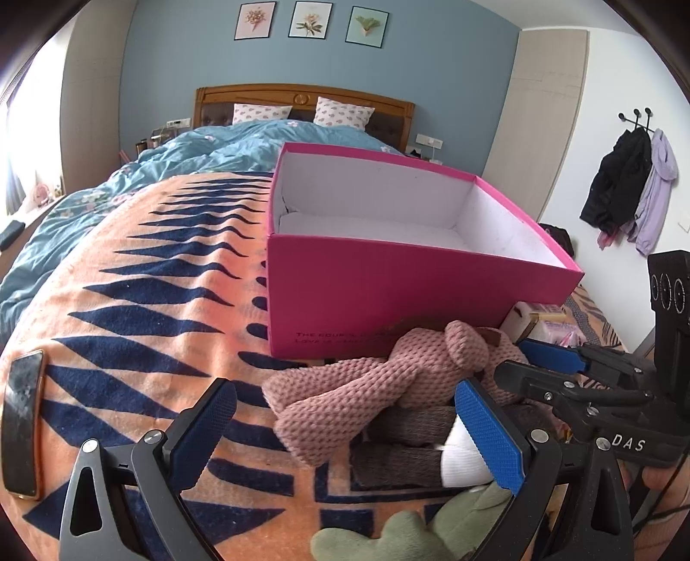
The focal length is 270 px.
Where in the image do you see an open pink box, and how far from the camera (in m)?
(388,294), 0.166 m

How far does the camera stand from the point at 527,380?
0.118 m

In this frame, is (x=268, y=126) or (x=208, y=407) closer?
(x=208, y=407)

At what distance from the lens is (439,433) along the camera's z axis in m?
0.121

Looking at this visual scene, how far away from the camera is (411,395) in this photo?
136 millimetres

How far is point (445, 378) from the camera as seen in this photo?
13.3 centimetres

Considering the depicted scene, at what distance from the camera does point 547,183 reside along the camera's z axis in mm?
1346

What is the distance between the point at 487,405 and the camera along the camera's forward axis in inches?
3.17

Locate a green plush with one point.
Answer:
[410,535]

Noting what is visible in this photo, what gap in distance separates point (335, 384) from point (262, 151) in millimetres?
1104

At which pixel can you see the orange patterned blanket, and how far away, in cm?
(130,281), 21.2 cm

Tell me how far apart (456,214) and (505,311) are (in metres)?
0.250

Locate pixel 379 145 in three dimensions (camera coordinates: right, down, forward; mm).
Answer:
(218, -1013, 1483)

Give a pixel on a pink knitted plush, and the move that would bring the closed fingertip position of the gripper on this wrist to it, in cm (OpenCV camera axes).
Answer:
[367, 380], offset (1.1, 0.4, 0.0)

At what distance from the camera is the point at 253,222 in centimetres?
33.5

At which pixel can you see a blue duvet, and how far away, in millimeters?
(173, 164), 856 millimeters

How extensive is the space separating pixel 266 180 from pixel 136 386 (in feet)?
1.490

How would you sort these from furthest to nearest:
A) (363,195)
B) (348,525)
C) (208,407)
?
1. (363,195)
2. (348,525)
3. (208,407)

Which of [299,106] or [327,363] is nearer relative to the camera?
[327,363]

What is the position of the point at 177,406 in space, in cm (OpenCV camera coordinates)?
(-11.8, 7.2, 14.7)

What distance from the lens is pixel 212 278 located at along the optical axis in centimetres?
23.1

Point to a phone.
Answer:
(24, 423)

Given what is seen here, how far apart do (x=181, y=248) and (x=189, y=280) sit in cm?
6.4
